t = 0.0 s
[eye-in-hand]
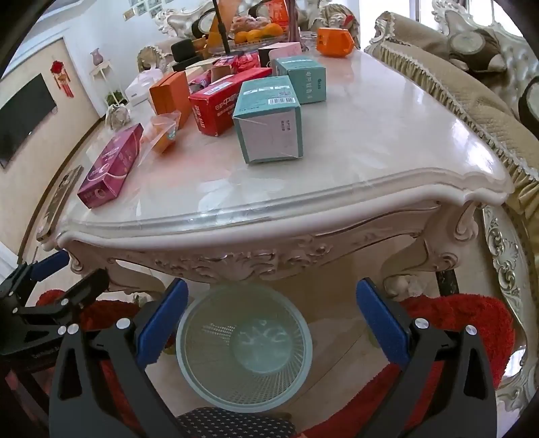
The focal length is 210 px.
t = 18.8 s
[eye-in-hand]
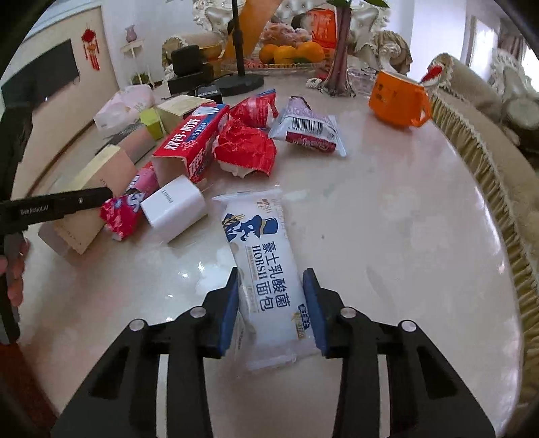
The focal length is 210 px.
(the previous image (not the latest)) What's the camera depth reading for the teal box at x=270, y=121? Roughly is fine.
Around 13 centimetres.

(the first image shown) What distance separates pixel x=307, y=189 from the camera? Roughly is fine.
Around 14 centimetres.

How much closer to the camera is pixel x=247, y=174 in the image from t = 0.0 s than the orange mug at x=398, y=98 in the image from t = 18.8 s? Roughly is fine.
6 centimetres.

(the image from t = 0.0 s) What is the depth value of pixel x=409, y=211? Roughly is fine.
Around 21 centimetres.

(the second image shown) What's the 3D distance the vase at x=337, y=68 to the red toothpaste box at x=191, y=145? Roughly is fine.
Around 34 centimetres.

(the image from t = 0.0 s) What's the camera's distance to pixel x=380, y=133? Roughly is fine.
Around 17 centimetres.

